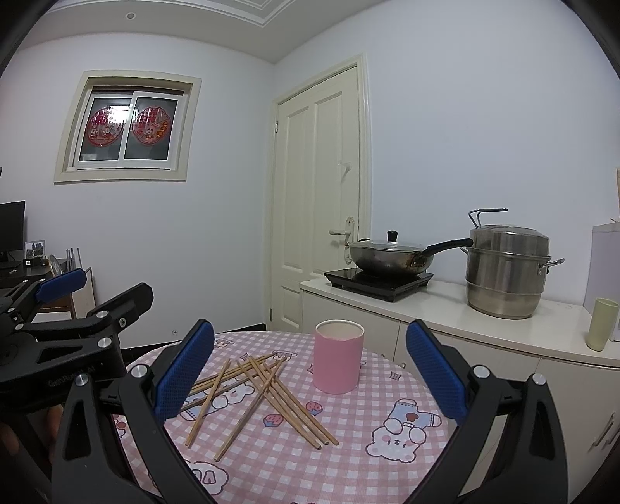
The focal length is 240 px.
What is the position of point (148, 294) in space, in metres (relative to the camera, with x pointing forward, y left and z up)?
(0.127, 0.102, -0.026)

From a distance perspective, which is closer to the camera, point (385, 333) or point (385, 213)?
point (385, 333)

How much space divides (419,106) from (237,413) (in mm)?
1282

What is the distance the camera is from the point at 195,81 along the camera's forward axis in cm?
134.0

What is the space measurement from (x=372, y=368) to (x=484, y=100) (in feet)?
3.60

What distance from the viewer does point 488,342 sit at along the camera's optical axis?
1.242 ft

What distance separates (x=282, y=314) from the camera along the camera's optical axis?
181.4 cm

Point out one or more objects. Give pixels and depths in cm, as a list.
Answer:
- pink cup (338, 361): 34.0 cm
- round table (388, 392): 34.3 cm

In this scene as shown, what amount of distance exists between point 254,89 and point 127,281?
1.81 meters

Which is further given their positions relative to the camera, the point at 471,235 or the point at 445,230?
the point at 445,230

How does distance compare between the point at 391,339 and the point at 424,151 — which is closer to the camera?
the point at 391,339

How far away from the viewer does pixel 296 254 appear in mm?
1648

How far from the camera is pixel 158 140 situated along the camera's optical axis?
4.436 ft

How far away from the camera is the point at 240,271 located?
1810 mm

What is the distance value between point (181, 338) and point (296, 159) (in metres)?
1.56

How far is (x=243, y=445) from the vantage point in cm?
22.3

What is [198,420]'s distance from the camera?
0.823ft

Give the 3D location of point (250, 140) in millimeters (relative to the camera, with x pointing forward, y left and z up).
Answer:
(1734, 467, 893)
